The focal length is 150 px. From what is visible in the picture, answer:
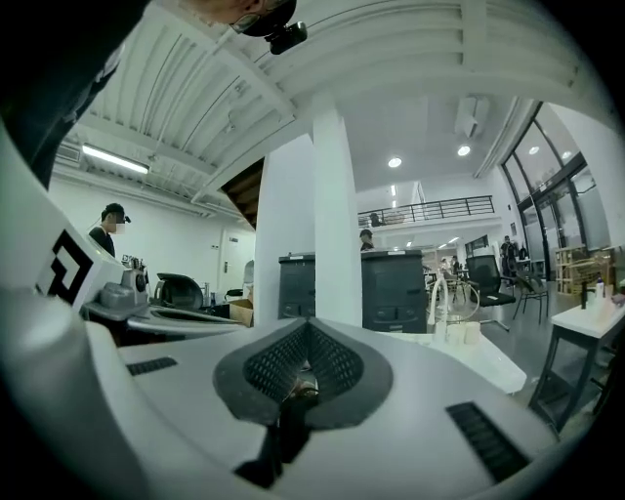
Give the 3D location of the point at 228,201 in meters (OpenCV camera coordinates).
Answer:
(-1.889, -1.039, 3.011)

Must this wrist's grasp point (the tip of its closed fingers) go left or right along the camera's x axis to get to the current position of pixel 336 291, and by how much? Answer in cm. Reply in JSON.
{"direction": "right", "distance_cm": 14.0}

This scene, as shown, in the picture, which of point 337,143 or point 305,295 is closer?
point 337,143

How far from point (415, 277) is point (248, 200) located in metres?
2.795

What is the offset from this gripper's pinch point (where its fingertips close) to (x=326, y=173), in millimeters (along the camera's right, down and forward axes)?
(108, -542, 804)

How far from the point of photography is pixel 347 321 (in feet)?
2.314

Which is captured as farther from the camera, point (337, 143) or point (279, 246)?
point (279, 246)

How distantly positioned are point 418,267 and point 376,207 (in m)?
6.001

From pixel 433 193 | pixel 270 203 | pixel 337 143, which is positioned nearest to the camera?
pixel 337 143

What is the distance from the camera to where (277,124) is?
1.315 m

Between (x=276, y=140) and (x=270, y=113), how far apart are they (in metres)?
0.361

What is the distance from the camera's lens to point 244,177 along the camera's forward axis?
233.4 cm

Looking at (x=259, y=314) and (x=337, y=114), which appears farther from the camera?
(x=259, y=314)

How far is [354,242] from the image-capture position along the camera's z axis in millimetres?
795

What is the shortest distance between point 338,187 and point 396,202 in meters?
6.370

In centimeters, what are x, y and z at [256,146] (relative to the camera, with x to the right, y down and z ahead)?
(-68.3, -124.9, 156.3)

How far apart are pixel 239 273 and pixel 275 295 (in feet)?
10.109

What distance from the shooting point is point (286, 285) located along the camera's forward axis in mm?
1358

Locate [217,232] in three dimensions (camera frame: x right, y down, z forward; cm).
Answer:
(-264.4, -40.9, 373.2)

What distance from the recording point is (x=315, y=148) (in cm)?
99.4

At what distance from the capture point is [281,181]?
1811 mm

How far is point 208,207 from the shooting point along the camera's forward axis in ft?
9.822

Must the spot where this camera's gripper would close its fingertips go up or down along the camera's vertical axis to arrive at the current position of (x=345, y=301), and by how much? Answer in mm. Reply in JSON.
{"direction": "down", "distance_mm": 227}

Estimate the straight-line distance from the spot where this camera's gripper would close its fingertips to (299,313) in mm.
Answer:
1257

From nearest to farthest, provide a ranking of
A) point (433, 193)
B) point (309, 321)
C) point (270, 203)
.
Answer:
point (309, 321), point (270, 203), point (433, 193)

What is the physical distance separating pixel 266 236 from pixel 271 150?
44.09 inches

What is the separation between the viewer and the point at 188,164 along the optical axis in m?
1.727
